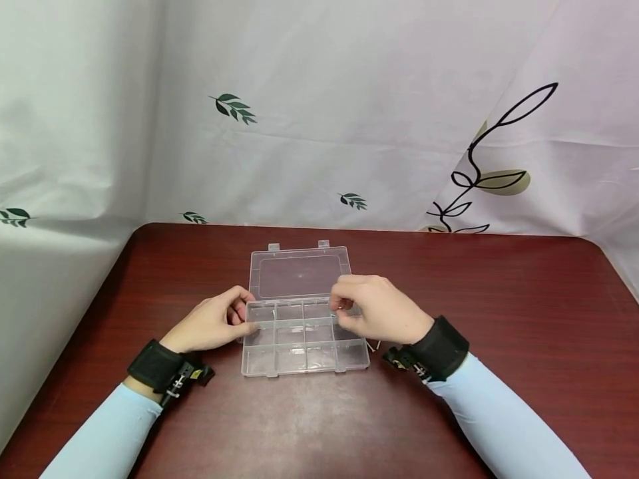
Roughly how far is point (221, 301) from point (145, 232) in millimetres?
313

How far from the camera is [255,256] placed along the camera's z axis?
2.048 feet

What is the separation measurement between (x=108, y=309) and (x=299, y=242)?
1.225ft

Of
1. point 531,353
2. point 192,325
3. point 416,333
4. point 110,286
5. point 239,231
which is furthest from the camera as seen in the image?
point 239,231

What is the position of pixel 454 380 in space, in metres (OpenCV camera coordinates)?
(0.154, 0.179, 0.355)

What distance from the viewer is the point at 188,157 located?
51.8 cm

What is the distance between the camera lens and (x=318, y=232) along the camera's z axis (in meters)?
0.677

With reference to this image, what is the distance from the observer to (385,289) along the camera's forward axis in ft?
1.301

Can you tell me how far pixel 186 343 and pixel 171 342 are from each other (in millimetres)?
20

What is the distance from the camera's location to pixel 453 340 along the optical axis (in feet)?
1.224

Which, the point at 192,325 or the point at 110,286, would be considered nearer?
the point at 192,325

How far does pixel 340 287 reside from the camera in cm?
42.1

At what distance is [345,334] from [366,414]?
12.9 centimetres

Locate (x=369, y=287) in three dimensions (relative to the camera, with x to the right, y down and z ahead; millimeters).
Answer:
(64, 68, 398)

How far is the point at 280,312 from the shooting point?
54.6cm

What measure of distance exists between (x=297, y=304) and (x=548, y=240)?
553 mm

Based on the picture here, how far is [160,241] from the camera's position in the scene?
0.641 m

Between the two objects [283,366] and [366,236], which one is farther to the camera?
[366,236]

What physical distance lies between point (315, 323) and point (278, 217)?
0.865 ft

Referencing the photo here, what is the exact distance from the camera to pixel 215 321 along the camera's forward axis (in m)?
0.459

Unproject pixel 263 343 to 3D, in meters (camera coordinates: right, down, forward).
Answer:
(-0.098, 0.202, 0.535)

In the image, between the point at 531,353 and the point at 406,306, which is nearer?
the point at 406,306

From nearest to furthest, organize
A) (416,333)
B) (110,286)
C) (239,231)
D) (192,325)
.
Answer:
(416,333) < (192,325) < (110,286) < (239,231)
